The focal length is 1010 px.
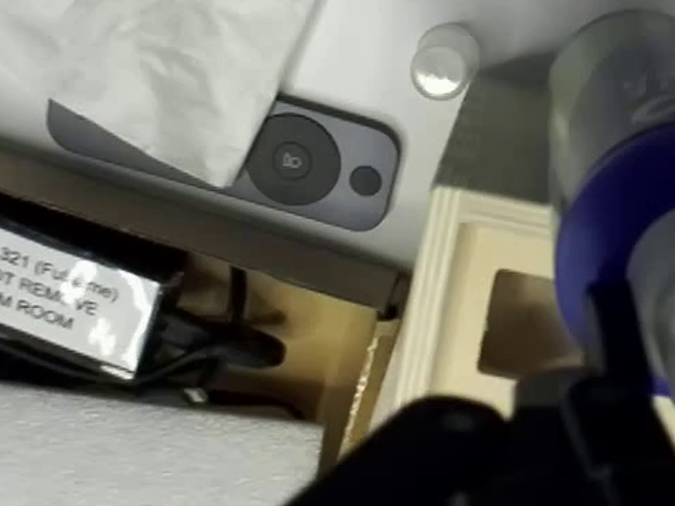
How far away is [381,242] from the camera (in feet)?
1.420

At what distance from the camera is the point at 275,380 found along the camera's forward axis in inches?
18.12

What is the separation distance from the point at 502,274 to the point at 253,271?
0.170 meters

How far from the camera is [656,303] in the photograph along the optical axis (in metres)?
0.152

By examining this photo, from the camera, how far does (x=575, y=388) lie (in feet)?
0.410

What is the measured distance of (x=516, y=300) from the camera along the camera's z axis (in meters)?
0.299

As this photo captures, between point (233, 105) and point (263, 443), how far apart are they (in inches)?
5.54

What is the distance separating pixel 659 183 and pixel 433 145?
251 millimetres

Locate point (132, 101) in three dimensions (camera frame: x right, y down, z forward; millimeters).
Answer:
(-76, -58, 405)

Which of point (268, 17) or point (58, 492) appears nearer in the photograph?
point (268, 17)

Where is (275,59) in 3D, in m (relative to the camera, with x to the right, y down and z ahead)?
(-0.023, -0.075, 0.401)

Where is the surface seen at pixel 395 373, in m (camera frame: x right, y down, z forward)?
(0.018, 0.036, 0.301)

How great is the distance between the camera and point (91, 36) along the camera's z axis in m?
0.409

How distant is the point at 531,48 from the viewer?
0.394 metres

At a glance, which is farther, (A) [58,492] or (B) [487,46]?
(A) [58,492]

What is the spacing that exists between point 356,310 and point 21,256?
133mm

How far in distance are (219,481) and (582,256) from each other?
29.7 cm

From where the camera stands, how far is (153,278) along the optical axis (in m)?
0.404

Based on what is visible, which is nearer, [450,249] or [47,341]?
[450,249]

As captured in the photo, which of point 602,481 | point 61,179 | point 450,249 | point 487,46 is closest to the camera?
point 602,481

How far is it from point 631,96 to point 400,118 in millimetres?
211

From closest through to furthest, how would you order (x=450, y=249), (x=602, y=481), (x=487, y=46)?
(x=602, y=481) < (x=450, y=249) < (x=487, y=46)

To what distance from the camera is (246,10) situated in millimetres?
398
